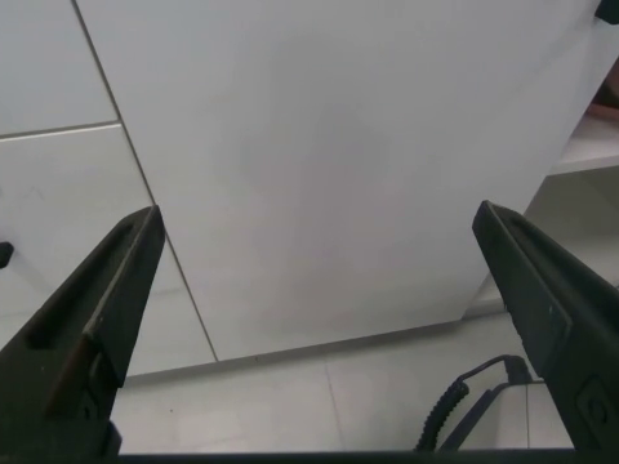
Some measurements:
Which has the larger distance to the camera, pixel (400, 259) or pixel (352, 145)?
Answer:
Pixel (400, 259).
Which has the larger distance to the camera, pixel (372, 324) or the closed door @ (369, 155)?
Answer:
Pixel (372, 324).
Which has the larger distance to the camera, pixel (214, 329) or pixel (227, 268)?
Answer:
Pixel (214, 329).
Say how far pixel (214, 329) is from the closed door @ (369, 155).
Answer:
306 millimeters.
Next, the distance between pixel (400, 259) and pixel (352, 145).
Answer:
199 millimeters.
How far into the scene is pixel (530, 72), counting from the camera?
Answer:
327 millimeters.
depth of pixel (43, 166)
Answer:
293 millimeters.
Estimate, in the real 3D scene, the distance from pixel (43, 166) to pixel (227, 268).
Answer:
195 millimeters.
